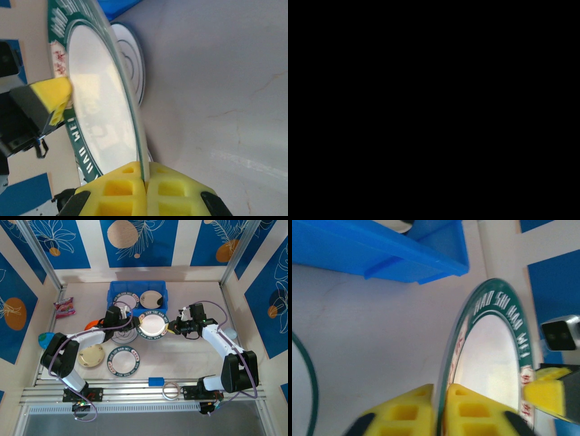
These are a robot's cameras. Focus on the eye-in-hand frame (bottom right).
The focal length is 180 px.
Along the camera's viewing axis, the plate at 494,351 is 17.1 cm out.
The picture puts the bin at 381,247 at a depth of 12.4 cm.
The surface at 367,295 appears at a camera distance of 21.4 cm.
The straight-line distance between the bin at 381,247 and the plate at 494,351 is 13.3 cm.
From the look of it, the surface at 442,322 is 34.4 cm from the camera.
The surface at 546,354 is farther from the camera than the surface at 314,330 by 43.9 cm.
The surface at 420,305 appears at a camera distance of 29.4 cm.
